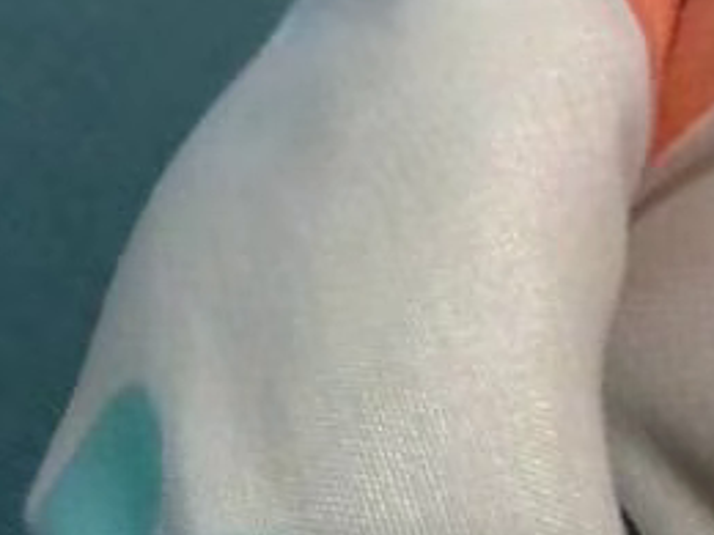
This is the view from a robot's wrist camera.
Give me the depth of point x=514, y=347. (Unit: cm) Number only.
6.5

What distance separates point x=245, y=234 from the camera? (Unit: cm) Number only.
7.2

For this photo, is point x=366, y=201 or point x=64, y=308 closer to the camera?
point x=366, y=201

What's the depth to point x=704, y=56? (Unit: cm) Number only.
9.5

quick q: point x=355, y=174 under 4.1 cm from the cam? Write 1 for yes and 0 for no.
0

